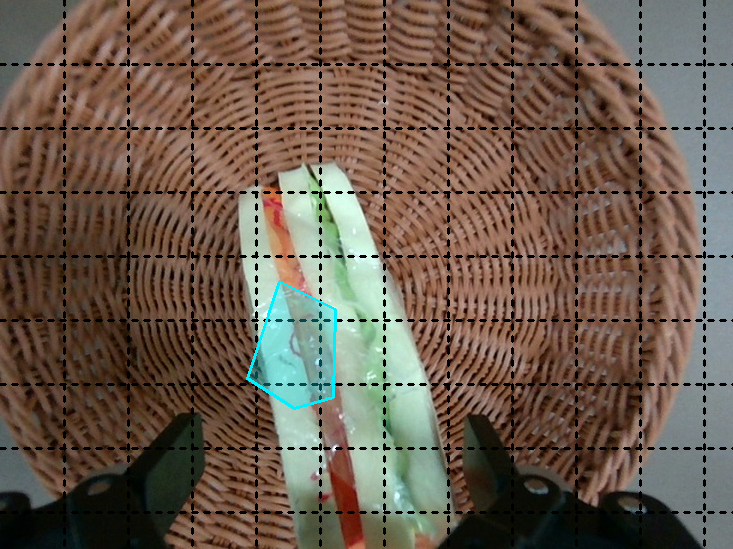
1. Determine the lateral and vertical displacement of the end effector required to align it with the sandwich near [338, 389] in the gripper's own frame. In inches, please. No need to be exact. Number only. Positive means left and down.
(+0, -1)
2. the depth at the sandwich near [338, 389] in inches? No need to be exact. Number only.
5
